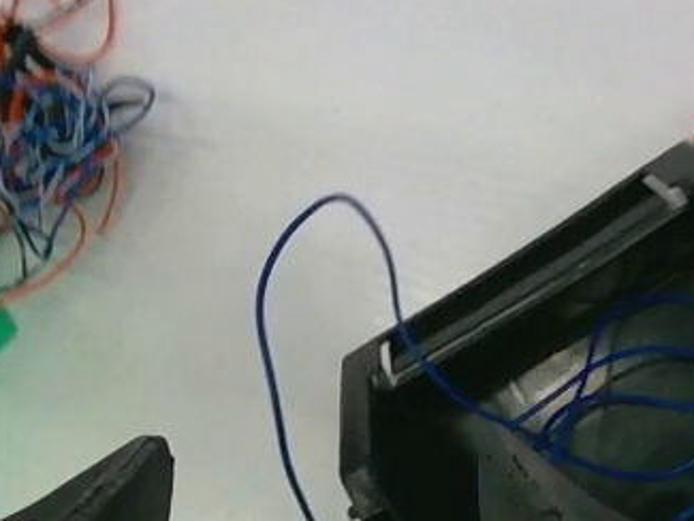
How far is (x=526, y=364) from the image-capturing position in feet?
0.85

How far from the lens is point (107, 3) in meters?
0.37

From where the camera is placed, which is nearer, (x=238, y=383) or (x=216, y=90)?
(x=238, y=383)

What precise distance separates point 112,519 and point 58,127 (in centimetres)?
23.5

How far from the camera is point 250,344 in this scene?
30.6 centimetres

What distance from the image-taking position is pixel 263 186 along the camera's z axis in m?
0.32

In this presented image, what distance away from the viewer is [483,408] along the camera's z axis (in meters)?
0.26

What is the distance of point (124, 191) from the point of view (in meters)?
0.34

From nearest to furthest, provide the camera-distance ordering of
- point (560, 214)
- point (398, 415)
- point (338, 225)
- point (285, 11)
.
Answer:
1. point (398, 415)
2. point (560, 214)
3. point (338, 225)
4. point (285, 11)

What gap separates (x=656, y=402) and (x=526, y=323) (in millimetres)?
50

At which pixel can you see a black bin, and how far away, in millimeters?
(562, 359), 261 millimeters

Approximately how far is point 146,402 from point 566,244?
0.17 m

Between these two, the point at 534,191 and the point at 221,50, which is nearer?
the point at 534,191

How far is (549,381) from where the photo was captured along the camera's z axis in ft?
0.86

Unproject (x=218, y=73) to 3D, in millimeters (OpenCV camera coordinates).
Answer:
(-50, -72, 337)

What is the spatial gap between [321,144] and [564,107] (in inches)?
3.42

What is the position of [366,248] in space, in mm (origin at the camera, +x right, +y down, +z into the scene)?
(7, -4, 298)

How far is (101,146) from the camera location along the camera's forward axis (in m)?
0.32
